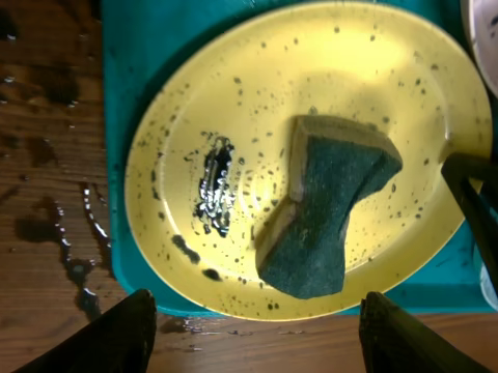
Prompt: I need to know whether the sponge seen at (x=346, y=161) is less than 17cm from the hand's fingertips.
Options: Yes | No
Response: Yes

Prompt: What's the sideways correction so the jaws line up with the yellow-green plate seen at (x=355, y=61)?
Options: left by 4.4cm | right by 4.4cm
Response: right by 4.4cm

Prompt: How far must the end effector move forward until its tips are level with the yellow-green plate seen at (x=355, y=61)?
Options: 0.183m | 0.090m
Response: 0.090m

